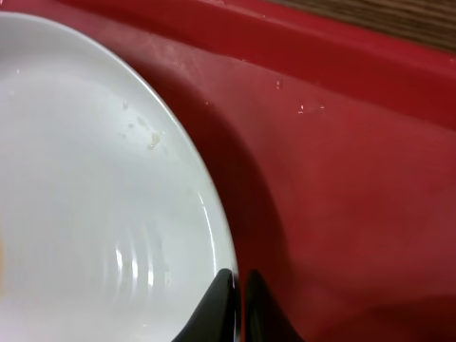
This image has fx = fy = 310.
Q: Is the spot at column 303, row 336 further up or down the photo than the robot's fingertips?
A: down
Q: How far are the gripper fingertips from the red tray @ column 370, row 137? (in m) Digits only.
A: 0.061
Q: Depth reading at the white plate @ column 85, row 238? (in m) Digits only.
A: 0.126
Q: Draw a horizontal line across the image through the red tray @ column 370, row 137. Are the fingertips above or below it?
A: below
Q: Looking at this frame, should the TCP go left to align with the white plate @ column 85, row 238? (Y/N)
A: Y
